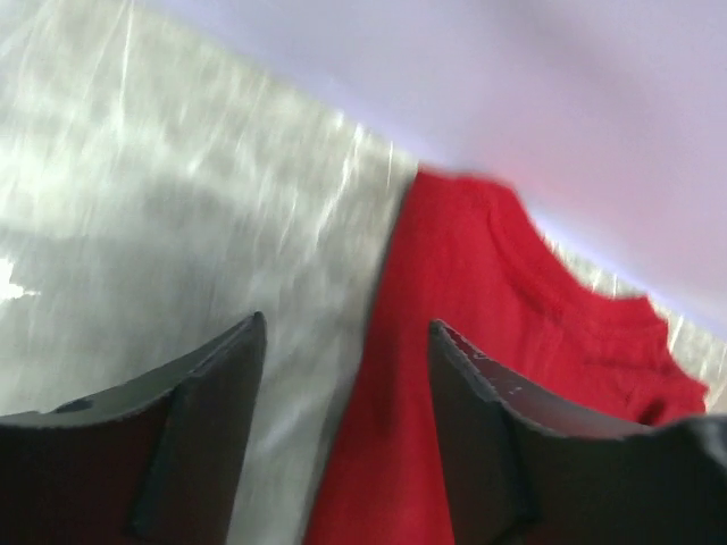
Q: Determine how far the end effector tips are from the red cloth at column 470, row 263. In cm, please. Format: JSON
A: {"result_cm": 7.6}
